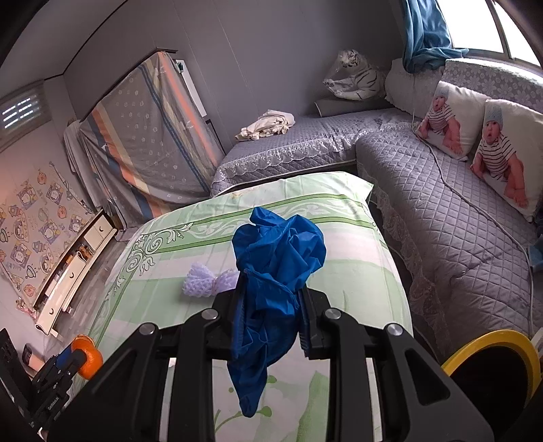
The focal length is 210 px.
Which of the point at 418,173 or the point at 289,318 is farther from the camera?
the point at 418,173

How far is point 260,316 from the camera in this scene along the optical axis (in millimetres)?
89

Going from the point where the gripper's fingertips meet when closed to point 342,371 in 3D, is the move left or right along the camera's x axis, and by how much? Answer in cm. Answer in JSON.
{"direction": "right", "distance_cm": 2.0}

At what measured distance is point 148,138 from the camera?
1660 mm

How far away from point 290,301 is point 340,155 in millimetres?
1230

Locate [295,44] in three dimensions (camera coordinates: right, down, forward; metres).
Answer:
(0.230, -1.712, 1.476)

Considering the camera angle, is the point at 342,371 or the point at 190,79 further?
the point at 190,79

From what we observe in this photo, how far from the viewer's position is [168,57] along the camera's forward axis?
1287mm

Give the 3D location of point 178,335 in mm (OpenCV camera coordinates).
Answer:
(-36, 43, 65)

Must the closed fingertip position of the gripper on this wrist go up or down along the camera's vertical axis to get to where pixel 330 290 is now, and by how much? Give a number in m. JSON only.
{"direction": "down", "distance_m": 0.061}

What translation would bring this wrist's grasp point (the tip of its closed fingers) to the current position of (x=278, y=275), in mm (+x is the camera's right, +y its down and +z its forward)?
(2, -10, -32)

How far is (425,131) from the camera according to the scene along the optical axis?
78.7 centimetres

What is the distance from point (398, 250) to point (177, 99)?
190.3 cm

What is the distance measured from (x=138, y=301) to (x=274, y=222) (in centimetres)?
44.1

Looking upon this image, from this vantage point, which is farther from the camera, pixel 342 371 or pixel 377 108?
pixel 377 108

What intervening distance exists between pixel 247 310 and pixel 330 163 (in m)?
1.23

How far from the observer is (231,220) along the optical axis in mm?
507

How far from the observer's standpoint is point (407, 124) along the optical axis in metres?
1.01

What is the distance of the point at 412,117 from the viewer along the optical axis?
3.584 feet

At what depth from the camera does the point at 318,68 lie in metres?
1.61

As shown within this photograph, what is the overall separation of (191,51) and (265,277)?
2.45 metres

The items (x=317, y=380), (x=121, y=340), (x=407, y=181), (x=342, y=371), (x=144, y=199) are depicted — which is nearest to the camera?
(x=342, y=371)

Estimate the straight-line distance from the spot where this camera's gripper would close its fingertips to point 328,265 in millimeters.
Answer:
203

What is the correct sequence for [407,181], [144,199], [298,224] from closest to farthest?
1. [298,224]
2. [407,181]
3. [144,199]

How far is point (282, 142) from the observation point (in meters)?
1.30

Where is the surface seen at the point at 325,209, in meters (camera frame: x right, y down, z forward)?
(0.111, -0.024, 0.418)

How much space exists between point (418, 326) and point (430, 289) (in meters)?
0.14
